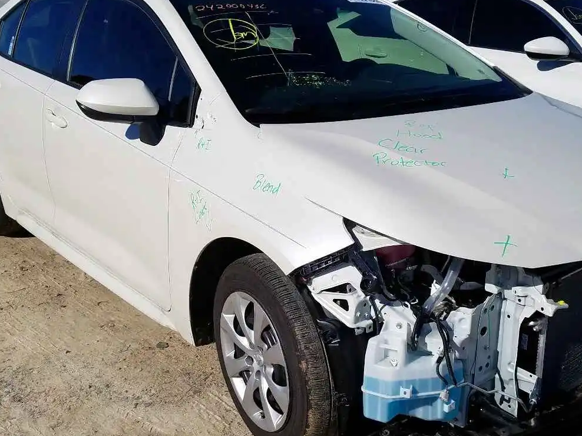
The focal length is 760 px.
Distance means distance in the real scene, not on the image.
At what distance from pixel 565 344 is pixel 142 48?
222cm

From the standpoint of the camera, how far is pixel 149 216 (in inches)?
129

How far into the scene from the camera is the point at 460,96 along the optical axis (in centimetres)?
336

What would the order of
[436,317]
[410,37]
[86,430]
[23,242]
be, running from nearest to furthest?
[436,317]
[86,430]
[410,37]
[23,242]

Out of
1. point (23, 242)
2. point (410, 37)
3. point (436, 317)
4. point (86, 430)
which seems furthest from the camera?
point (23, 242)

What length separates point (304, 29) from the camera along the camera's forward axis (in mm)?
3558

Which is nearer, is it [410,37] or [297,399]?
[297,399]

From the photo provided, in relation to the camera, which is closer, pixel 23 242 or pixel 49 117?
pixel 49 117

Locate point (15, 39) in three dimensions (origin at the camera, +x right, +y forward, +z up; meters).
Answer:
(-1.64, 4.69, 1.06)

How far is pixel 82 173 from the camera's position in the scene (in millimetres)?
3745

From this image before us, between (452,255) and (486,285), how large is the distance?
24 cm

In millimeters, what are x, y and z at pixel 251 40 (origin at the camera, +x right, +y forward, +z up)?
(-170, 3337, 768)

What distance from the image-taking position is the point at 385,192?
97.2 inches

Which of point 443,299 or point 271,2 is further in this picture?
point 271,2

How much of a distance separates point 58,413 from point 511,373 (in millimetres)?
1921

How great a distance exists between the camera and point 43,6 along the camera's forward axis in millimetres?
4520

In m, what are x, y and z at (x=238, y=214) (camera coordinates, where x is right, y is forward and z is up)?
(-0.19, 2.77, 0.01)

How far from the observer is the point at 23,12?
15.6ft

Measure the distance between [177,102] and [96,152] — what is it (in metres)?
0.61

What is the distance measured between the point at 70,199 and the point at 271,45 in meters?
1.35

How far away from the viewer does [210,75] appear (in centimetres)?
310

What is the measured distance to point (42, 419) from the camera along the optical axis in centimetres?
324

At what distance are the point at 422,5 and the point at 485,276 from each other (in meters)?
4.85
